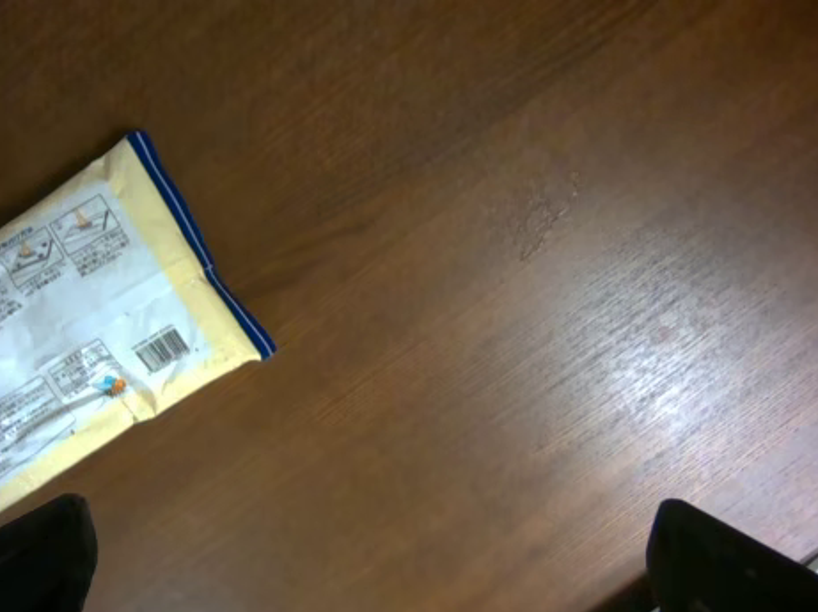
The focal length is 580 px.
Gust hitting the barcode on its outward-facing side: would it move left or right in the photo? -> right
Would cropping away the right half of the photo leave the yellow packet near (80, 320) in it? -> yes
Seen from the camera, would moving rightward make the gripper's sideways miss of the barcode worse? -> yes
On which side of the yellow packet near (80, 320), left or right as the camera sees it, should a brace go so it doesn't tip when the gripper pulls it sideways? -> right
